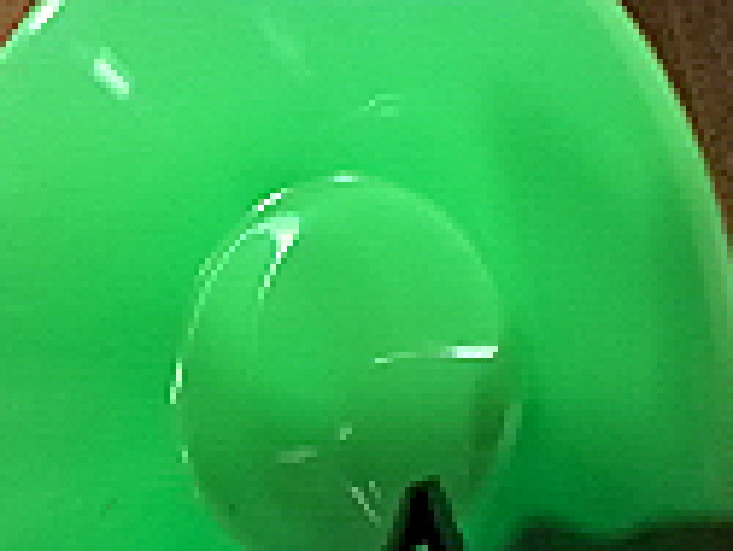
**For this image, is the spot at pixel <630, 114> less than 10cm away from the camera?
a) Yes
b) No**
a

